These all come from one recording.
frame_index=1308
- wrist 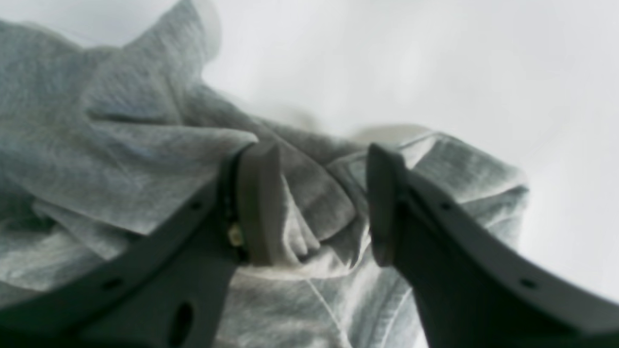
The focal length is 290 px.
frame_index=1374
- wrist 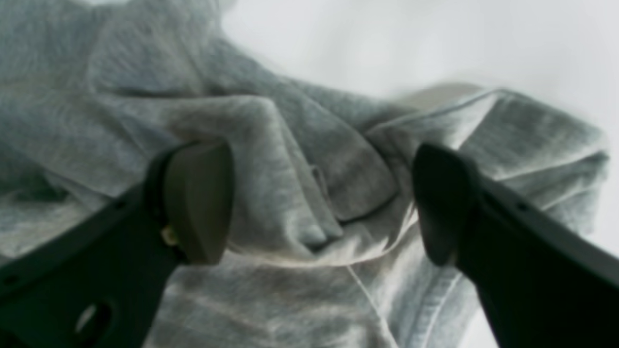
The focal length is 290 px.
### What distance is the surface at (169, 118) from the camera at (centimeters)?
10.8 cm

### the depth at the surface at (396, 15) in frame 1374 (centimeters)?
12.9 cm

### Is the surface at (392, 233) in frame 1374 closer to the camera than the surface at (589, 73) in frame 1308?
yes

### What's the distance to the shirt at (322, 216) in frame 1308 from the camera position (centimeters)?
12.0 cm

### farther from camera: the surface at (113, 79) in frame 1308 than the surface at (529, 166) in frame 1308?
no

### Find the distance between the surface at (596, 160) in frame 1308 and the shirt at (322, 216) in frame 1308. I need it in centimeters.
14.7 cm

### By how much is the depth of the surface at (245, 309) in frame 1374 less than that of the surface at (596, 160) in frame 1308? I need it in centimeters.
2.7 cm

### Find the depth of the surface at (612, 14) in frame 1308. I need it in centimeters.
13.5 cm

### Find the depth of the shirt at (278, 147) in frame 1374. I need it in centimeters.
10.3 cm

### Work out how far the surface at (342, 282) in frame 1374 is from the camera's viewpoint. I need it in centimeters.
11.2 cm

